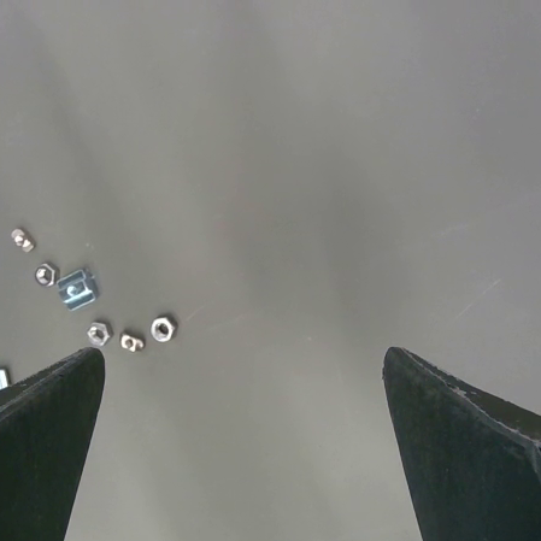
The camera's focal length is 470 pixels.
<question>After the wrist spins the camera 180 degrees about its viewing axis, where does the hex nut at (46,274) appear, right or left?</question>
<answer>Right</answer>
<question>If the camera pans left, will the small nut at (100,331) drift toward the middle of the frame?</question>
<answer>Yes</answer>
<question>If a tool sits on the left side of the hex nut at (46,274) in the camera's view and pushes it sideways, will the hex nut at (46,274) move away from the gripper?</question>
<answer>No</answer>
